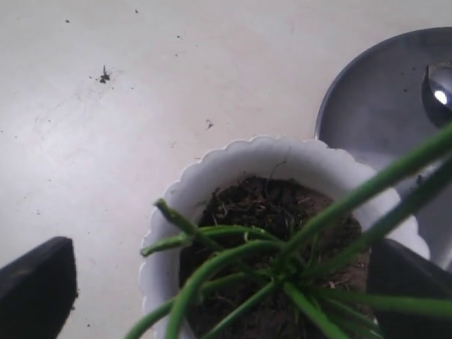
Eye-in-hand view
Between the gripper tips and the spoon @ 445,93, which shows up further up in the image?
the spoon @ 445,93
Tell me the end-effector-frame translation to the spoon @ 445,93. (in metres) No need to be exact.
0.17m to the right, 0.02m up, 0.19m forward
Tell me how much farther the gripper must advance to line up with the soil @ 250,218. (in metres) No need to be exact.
0.06m
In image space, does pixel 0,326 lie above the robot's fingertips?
no
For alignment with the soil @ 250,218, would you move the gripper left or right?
right
